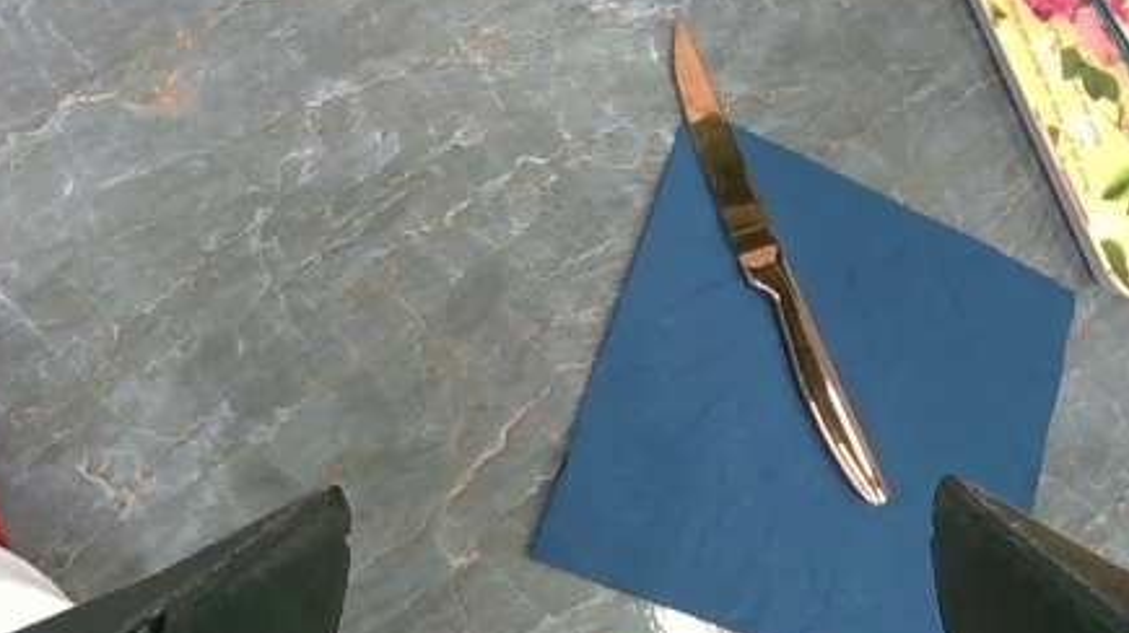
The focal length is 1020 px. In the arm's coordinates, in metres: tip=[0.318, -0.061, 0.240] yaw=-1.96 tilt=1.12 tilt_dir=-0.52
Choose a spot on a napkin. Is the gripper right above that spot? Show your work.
Napkin: pixel (704, 504)
Where the gripper would land: (470, 575)
Offset right in the image ≈ 0.089 m
Offset up in the image ≈ 0.029 m
Image right, in the arm's axes = (cos(yaw), sin(yaw)) = (cos(-1.96), sin(-1.96)) = (-0.379, -0.925)
Image up, in the arm's axes = (-sin(yaw), cos(yaw)) = (0.925, -0.379)
Move = offset right × image right + offset up × image up = 0.089 × (-0.379, -0.925) + 0.029 × (0.925, -0.379) = (-0.007, -0.093) m
Goal = tip + move = (0.318, -0.061) + (-0.007, -0.093) = (0.311, -0.154) m
Length of the move = √((-0.007)² + (-0.093)²) = 0.093 m
Lined up (within 0.02 m)? 0.093 ≥ 0.02, so no
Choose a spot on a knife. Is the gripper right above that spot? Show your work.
Knife: pixel (740, 206)
Where the gripper would land: (470, 575)
Offset right in the image ≈ 0.105 m
Offset up in the image ≈ 0.151 m
Image right, in the arm's axes = (cos(yaw), sin(yaw)) = (cos(-1.96), sin(-1.96)) = (-0.379, -0.925)
Image up, in the arm's axes = (-sin(yaw), cos(yaw)) = (0.925, -0.379)
Move = offset right × image right + offset up × image up = 0.105 × (-0.379, -0.925) + 0.151 × (0.925, -0.379) = (0.100, -0.154) m
Goal = tip + move = (0.318, -0.061) + (0.100, -0.154) = (0.418, -0.215) m
Length of the move = √(0.100² + (-0.154)²) = 0.184 m
Lined up (within 0.02 m)? 0.184 ≥ 0.02, so no
